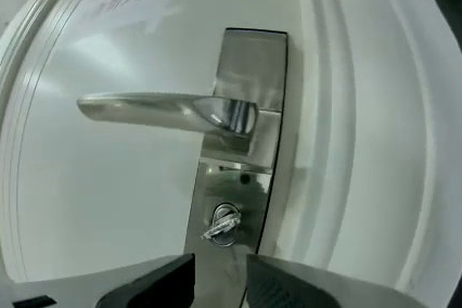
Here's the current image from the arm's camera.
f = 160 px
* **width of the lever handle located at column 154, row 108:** 2 centimeters
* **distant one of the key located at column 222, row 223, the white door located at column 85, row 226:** the white door
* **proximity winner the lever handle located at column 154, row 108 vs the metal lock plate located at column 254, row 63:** the lever handle
